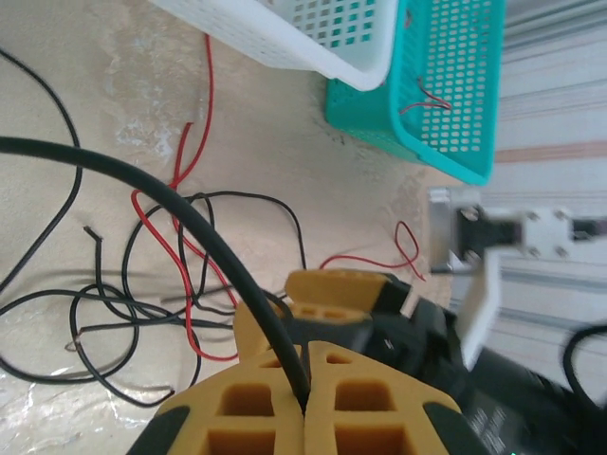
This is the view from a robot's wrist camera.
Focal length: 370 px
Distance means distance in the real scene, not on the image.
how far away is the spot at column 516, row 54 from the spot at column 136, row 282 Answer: It comes to 80.4 cm.
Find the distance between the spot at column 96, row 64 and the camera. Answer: The depth is 23.9 cm.
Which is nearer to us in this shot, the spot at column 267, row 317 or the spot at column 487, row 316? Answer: The spot at column 267, row 317 is the nearer one.
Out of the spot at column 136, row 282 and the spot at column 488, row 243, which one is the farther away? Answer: I'd go with the spot at column 136, row 282.
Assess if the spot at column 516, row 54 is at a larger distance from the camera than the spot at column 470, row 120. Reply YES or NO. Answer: YES
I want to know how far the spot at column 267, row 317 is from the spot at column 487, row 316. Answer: It's about 12.6 cm.
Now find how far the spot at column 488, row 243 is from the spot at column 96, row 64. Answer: Roughly 25.5 cm.
